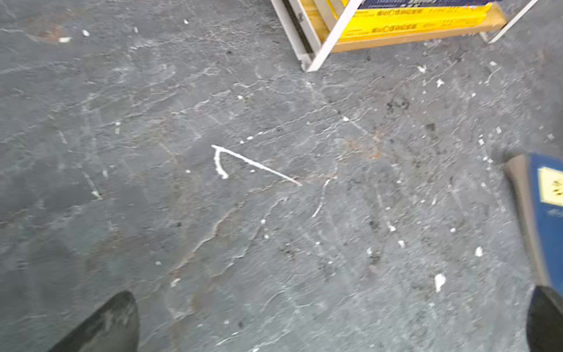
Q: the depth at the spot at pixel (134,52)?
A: 304 millimeters, roughly.
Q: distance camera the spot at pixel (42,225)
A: 247 millimeters from the camera.
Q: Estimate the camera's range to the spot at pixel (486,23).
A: Roughly 417 millimeters.
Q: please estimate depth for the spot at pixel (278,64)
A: About 342 millimeters from the camera.
